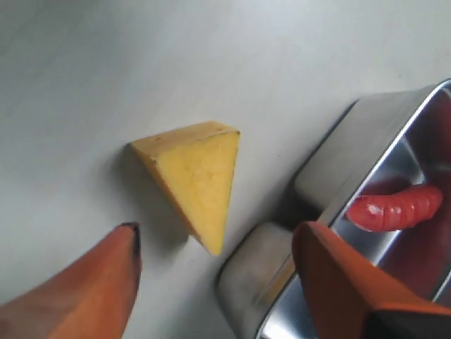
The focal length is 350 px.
The cheese near (190, 160) — how much sideways and how much up or down to line up, in cm?
1.5 cm left; 1.1 cm up

